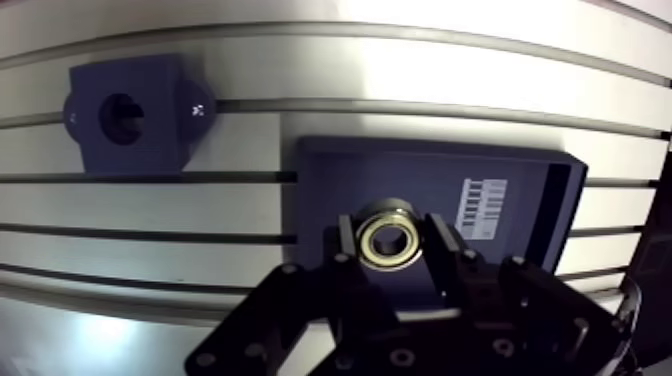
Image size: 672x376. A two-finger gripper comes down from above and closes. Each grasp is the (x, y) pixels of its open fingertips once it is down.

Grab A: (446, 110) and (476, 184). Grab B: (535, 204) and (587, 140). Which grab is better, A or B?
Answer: A

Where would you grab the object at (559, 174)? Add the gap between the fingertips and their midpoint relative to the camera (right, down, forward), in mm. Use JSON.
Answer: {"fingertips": [[454, 166], [458, 130]], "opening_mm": 26, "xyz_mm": [91, -29, 245]}

